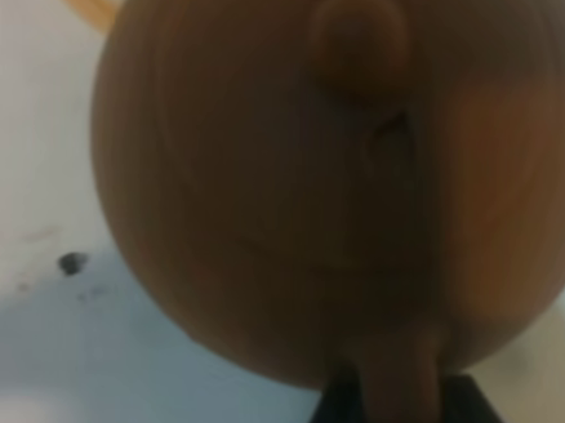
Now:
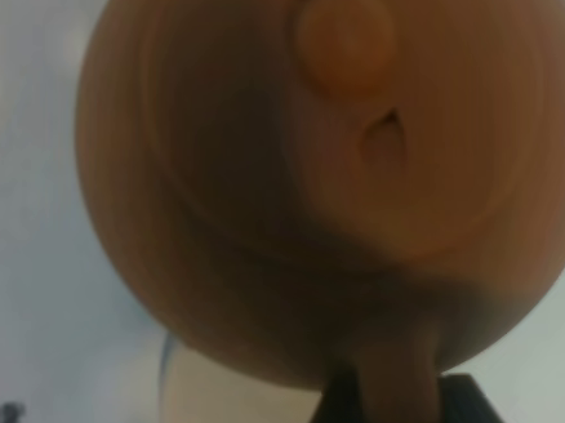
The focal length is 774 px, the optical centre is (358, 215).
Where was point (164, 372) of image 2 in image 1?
out of view
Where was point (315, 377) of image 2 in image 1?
on the gripper
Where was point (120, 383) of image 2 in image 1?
out of view
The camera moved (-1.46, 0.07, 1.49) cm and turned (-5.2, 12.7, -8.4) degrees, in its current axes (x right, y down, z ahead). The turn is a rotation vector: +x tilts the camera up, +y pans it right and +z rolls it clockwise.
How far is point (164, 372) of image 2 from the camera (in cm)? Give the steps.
Match in image 1: out of view, so can't triangulate
Estimated depth ≈ 22.2 cm
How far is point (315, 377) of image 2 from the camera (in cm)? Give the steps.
Match in image 1: it moves with the camera, so can't triangulate
Estimated depth ≈ 13.9 cm
